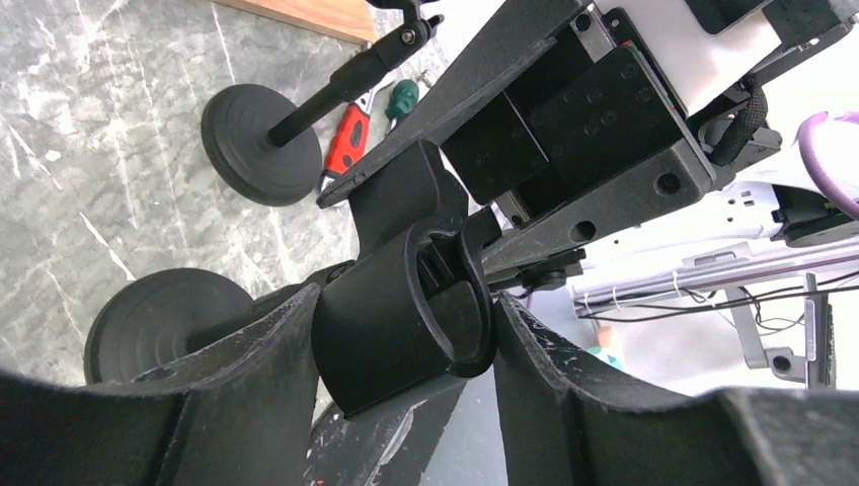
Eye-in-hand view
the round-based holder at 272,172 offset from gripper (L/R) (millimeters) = 127 to the left
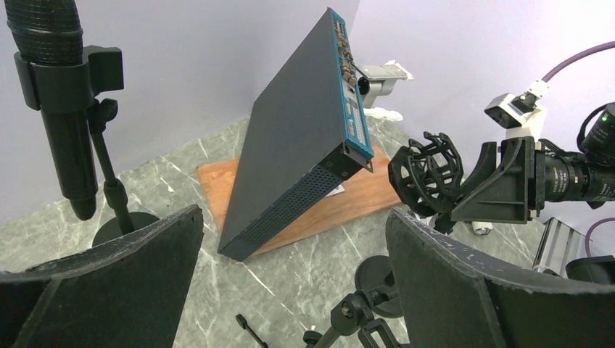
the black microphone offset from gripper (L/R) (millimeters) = 187 to the left
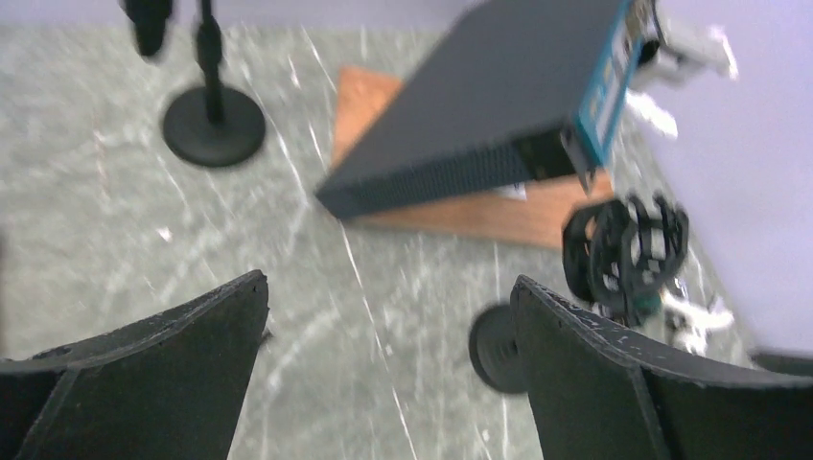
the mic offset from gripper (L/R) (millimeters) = 173 to the left
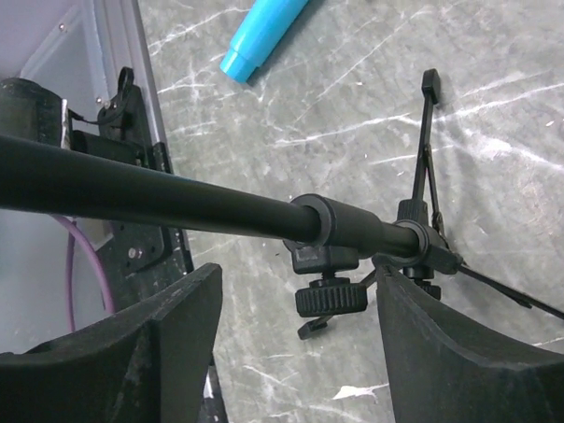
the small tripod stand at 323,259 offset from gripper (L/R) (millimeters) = 9 to the right
